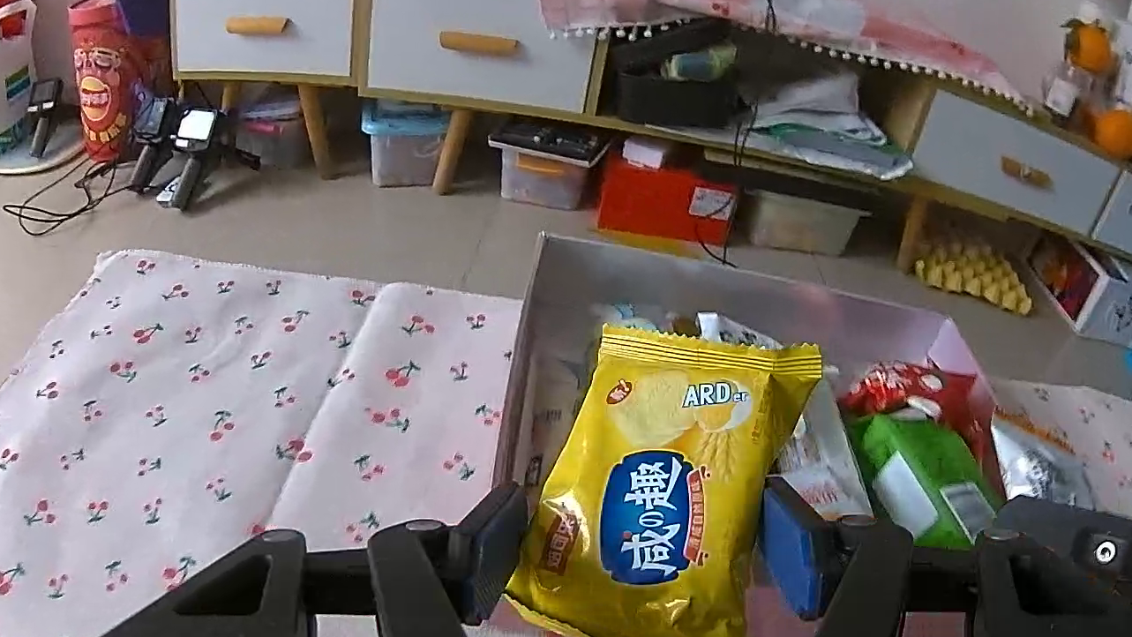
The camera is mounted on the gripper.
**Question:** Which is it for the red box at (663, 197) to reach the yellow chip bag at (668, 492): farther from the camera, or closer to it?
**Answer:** closer

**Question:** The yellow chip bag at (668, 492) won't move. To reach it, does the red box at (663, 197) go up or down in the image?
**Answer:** down

